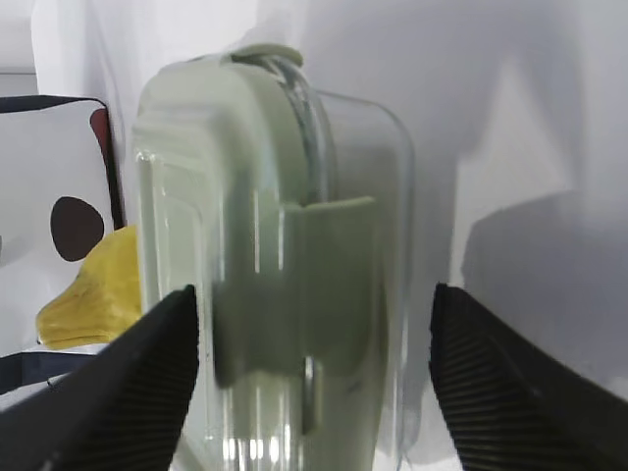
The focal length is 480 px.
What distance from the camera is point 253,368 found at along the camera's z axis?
0.11 m

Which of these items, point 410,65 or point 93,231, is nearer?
point 410,65

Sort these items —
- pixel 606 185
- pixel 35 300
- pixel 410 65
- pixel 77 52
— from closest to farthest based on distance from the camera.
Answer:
pixel 606 185
pixel 410 65
pixel 35 300
pixel 77 52

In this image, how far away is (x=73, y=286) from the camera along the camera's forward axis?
0.888ft

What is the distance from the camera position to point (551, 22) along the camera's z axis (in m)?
0.10

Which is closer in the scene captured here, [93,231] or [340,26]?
[340,26]

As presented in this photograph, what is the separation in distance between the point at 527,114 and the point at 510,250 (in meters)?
0.03

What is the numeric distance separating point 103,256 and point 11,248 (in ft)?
0.49

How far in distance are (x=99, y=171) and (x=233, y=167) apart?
36.2 cm

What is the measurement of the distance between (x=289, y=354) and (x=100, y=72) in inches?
16.95

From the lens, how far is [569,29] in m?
0.10

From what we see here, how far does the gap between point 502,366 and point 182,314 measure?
66 millimetres

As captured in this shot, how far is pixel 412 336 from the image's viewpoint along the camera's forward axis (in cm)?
15.1

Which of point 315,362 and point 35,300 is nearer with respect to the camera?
point 315,362

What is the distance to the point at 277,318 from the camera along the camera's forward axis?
0.332 feet

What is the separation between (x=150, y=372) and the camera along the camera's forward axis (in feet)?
0.29

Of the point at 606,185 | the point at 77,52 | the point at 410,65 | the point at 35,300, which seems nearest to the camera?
the point at 606,185

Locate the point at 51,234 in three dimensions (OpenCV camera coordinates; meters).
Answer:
(-0.211, 0.013, 0.387)

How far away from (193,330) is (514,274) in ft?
0.26

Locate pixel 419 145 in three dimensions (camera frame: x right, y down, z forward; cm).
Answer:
(2.9, -2.0, 13.7)

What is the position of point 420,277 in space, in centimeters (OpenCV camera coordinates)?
(3.1, 1.8, 14.5)

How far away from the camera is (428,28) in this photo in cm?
12.9

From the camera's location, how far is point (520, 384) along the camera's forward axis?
0.08 meters
